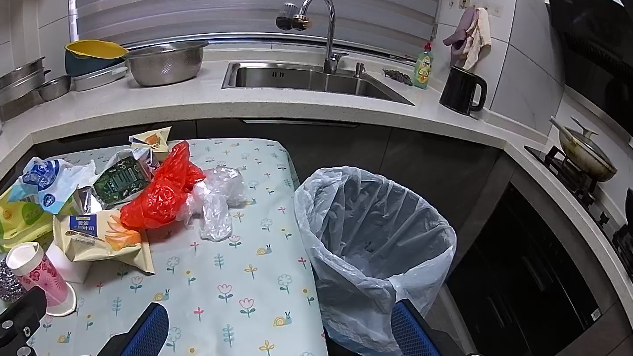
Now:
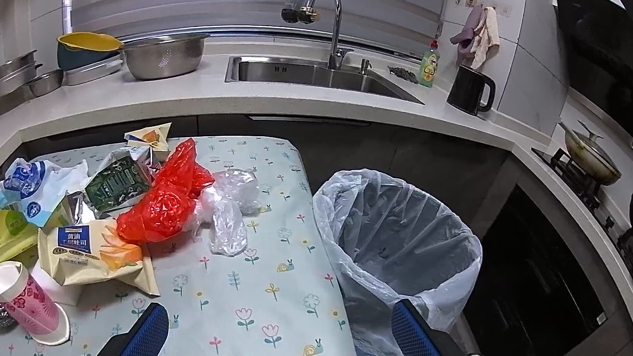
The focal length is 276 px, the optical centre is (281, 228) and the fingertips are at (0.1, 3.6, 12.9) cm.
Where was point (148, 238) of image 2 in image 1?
[147, 225]
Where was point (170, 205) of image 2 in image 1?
[165, 197]
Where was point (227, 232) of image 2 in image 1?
[214, 220]
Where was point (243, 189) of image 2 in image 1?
[230, 184]
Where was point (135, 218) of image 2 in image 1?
[135, 208]
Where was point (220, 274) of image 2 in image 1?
[207, 257]
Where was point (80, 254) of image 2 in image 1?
[88, 236]
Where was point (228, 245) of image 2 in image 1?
[215, 232]
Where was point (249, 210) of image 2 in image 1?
[236, 202]
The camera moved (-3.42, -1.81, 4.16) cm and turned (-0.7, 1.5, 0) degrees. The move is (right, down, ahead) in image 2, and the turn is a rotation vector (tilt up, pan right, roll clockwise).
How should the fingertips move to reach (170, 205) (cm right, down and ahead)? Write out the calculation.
In image 1: (165, 197)
Lens distortion: too large to triangulate
Depth by eye ≈ 26.8 cm
Right of the camera ≈ -11.5 cm
Down from the camera ≈ -2.4 cm
Offset = (right, down, depth) - fingertips = (-11.5, -2.4, 26.8) - (0.1, 3.6, 12.9) = (-11.6, -6.0, 13.9) cm
Is that point where the fingertips would close? no
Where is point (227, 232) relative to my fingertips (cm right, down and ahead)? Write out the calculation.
In image 1: (214, 220)
Lens distortion: small
With the camera's turn undone = (214, 220) rotated by (0.7, -1.5, 0) degrees = (206, 217)
Disparity in x = 206 - 227 = -21 px
Pixels from centre = 206 - 281 = -75 px
Depth = (focal length · move right - pixels from centre · move ahead) / disparity = (276 · (-3.42) - (-75) · 4.16) / (-21) = (-943.92 - (-312)) / (-21) = -631.92 / (-21) = 30.1 cm
Right of the camera = (x - centre x) · depth / focal length = (227 - 281) · 30.1 / 276 = -5.9 cm
Down from the camera = (y - centre y) · depth / focal length = (232 - 228) · 30.1 / 276 = 0.4 cm
Offset = (right, down, depth) - fingertips = (-5.9, 0.4, 30.1) - (0.1, 3.6, 12.9) = (-6.0, -3.2, 17.2) cm
Is that point where the fingertips would close? no
